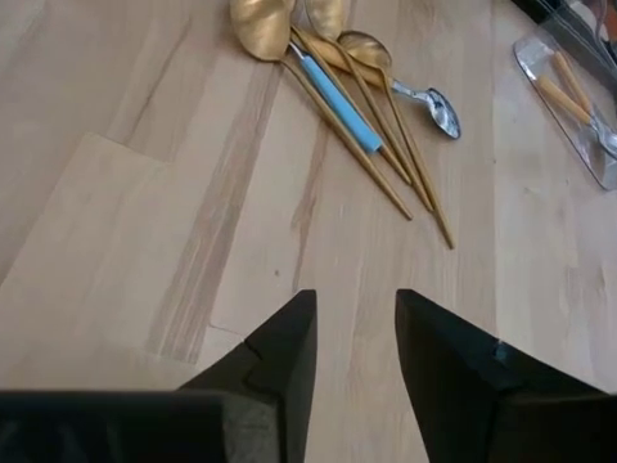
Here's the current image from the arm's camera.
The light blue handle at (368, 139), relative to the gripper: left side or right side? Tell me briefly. Right, no doubt.
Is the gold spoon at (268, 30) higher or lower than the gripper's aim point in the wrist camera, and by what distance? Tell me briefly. Moving 0.087 m up aligns it.
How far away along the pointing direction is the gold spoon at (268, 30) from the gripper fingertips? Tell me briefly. About 0.219 m, forward only.
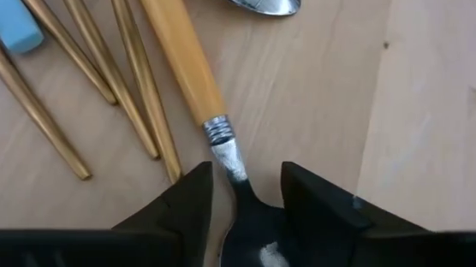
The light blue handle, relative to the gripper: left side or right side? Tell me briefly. Left, no doubt.
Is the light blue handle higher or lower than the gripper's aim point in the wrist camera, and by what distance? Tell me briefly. Moving 0.055 m up aligns it.
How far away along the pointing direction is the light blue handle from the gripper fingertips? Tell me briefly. About 0.016 m, forward only.
